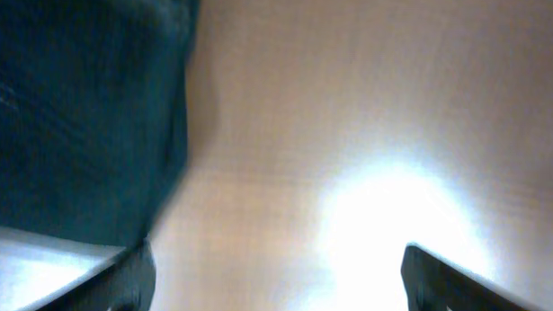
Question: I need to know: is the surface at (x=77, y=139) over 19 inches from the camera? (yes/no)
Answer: No.

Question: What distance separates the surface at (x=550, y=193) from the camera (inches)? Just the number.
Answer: 12.3

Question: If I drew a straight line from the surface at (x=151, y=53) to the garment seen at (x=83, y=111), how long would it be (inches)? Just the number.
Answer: 3.0

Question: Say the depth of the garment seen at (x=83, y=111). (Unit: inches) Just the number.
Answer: 9.5

